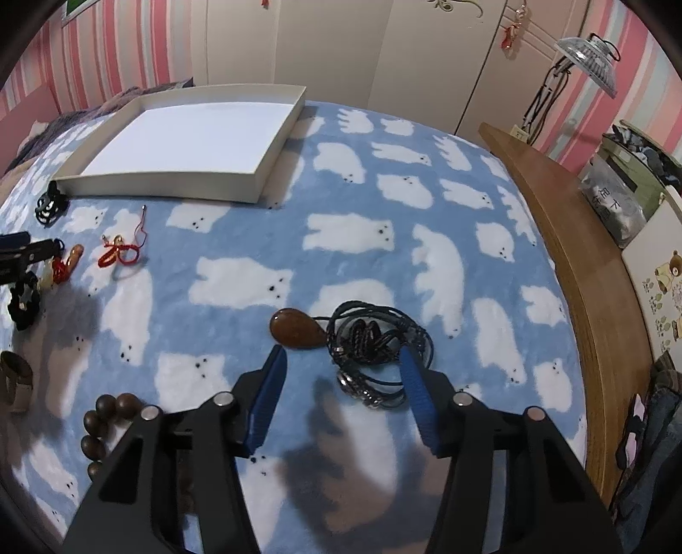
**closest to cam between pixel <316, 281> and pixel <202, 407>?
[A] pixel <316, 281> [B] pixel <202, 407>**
[B]

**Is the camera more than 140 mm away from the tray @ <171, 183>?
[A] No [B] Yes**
[B]

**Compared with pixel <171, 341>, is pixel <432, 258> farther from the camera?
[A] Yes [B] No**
[A]

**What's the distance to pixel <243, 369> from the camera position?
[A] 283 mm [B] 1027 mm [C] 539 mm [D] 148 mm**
[D]

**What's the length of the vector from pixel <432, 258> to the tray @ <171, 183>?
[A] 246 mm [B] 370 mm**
[A]

